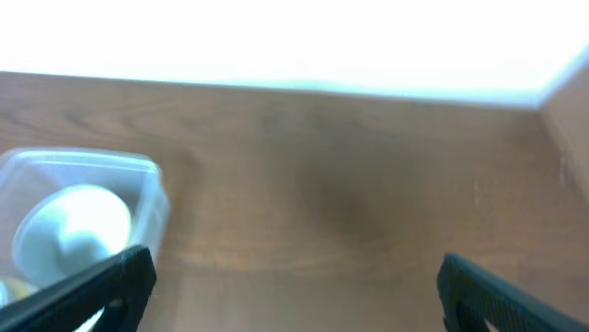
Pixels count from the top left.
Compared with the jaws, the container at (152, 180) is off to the left.
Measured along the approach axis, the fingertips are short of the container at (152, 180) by twenty-five centimetres.
